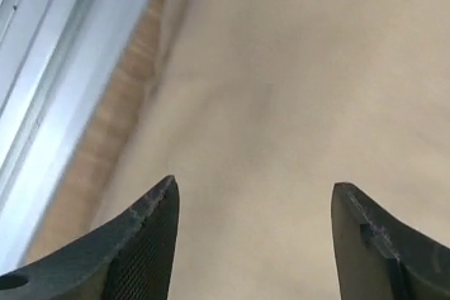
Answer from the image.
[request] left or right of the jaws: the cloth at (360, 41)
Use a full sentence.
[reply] To reach the cloth at (360, 41), the hand has to go right.
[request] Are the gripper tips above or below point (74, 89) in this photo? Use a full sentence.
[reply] In the photo, the gripper tips are below point (74, 89).
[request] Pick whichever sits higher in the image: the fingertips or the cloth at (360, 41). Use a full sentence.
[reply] In the image, the cloth at (360, 41) appears higher than the fingertips.
